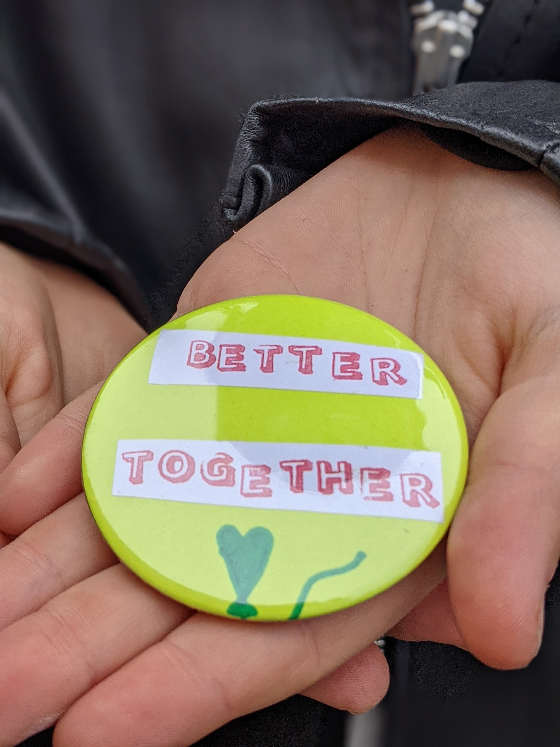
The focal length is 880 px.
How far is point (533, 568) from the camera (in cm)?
14.9
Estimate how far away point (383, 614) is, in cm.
16.7
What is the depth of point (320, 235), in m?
0.214
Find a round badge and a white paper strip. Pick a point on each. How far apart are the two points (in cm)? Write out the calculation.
Round badge: at (273, 457), depth ≈ 17.3 cm
White paper strip: at (283, 477), depth ≈ 17.0 cm
Gap in the image plane ≈ 0.4 cm
Depth gap = 17.3 − 17.0 = 0.3 cm
Distance = √(gap in the image plane² + depth gap²) = √(0.4² + 0.3²) = 0.5 cm
